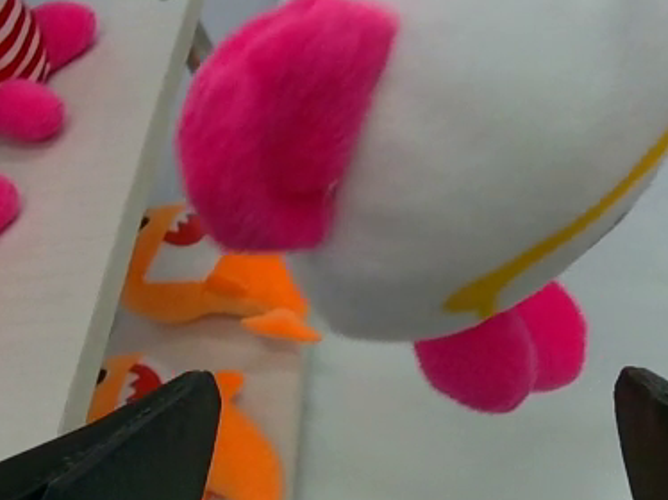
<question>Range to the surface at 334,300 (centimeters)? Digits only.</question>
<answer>11.6</answer>
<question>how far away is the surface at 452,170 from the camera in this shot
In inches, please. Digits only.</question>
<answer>3.8</answer>
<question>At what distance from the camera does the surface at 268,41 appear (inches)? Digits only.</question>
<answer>3.3</answer>
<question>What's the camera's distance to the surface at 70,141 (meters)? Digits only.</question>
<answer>0.444</answer>
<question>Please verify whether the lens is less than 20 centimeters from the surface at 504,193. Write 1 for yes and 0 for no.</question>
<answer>1</answer>
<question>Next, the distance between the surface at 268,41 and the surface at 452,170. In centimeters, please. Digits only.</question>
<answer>3.0</answer>
